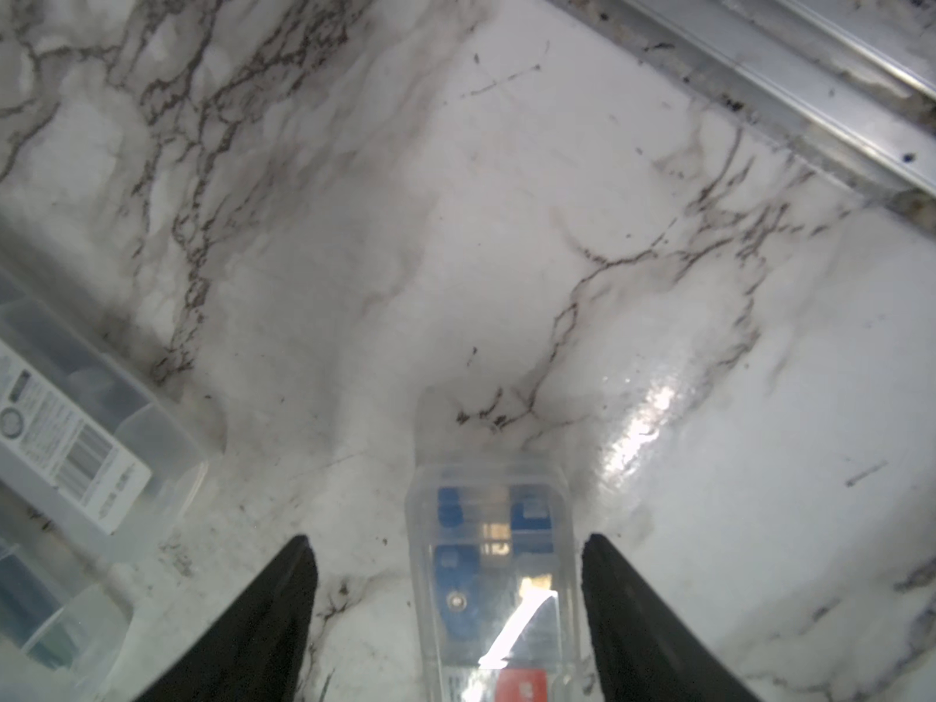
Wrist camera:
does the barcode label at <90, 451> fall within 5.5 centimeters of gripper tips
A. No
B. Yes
A. No
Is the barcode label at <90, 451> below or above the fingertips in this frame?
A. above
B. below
A. above
